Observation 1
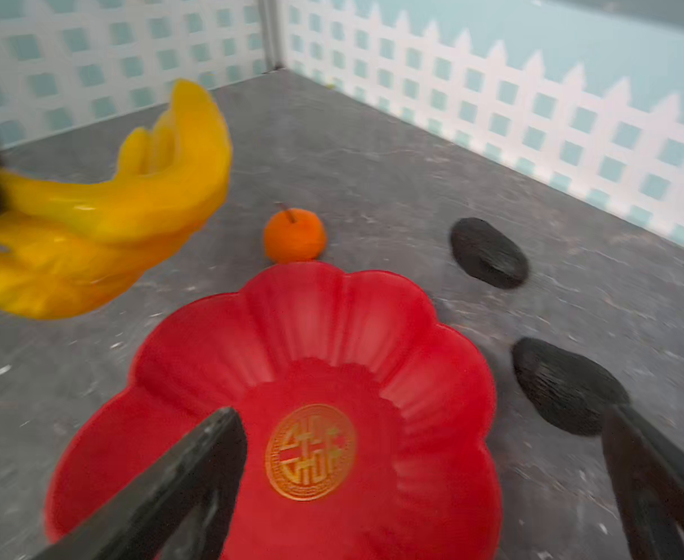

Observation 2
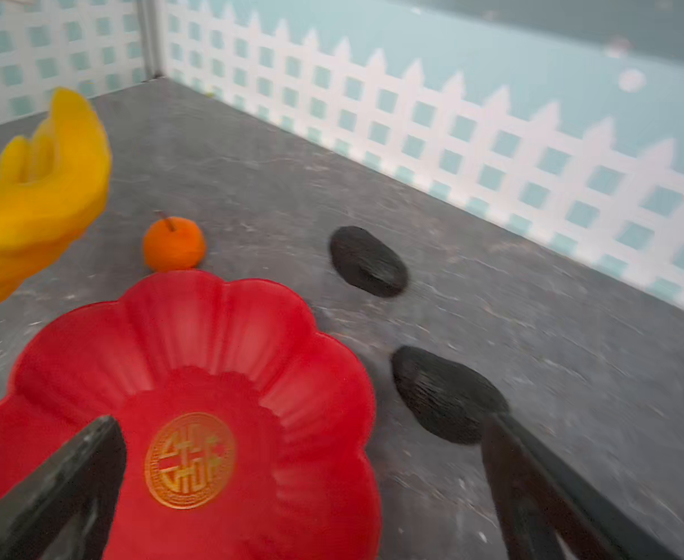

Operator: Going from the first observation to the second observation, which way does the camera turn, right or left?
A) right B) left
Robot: A
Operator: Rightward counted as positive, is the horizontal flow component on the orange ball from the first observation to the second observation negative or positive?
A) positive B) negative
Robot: B
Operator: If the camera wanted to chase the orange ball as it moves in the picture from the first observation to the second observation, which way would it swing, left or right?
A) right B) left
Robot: B
